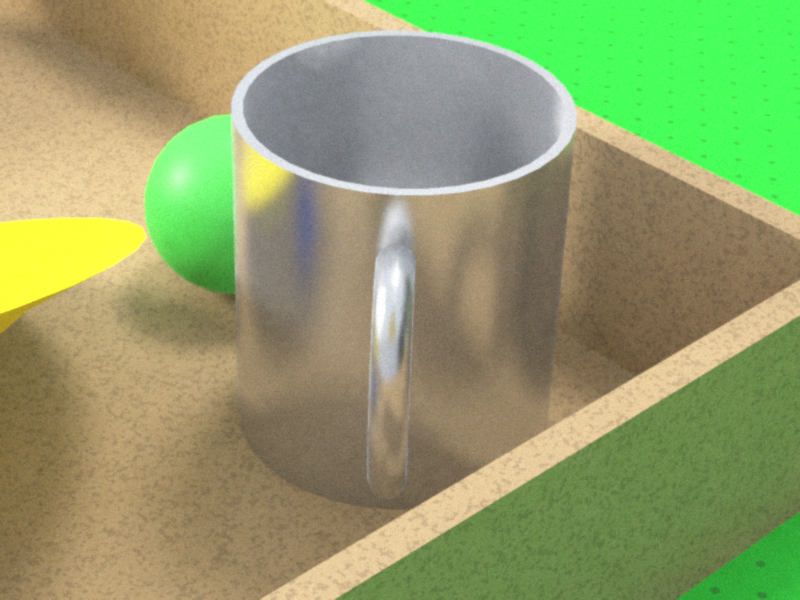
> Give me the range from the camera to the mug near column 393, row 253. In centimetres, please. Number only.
45.3
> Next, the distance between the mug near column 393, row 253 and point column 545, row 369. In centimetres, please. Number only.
8.0
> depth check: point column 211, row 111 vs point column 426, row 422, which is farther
point column 211, row 111
